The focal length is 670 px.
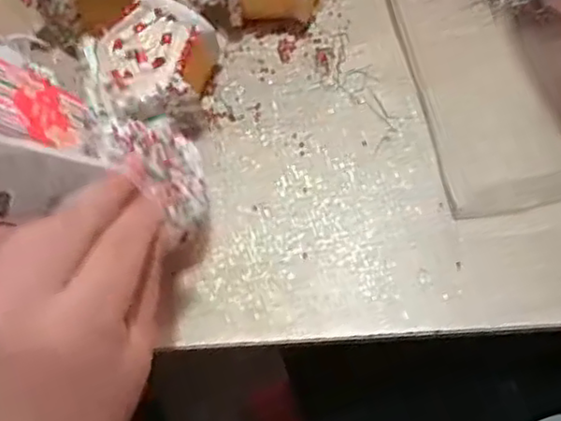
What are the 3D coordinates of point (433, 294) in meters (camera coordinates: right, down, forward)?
(0.084, 0.045, 0.361)

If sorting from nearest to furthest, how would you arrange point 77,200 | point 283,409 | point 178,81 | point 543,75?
point 77,200
point 178,81
point 543,75
point 283,409

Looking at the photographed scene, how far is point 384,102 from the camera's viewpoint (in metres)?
0.394

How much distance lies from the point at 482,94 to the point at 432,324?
140 millimetres

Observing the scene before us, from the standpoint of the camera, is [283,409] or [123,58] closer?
[123,58]

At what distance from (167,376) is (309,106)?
10.53 inches

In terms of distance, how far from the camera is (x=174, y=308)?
1.170 feet

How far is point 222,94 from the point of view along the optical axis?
39.8 cm

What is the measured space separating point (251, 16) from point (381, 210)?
0.463 feet

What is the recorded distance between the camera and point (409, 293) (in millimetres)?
362

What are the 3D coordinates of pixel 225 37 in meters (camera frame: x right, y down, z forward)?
(-0.033, -0.106, 0.410)

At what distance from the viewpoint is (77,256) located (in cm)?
25.9

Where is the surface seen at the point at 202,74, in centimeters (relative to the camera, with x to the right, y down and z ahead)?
(-4.5, -8.0, 39.5)

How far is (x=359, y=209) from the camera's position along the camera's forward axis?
1.235ft

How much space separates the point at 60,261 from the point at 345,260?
0.162 meters

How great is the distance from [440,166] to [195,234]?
14.4 centimetres

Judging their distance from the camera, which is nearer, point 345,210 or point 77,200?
point 77,200

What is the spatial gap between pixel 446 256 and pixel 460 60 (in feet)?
0.402

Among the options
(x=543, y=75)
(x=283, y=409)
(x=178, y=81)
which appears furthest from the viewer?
(x=283, y=409)

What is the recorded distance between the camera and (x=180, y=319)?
355 millimetres

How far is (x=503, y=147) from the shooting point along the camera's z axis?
38.1 centimetres

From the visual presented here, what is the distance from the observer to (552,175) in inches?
14.79
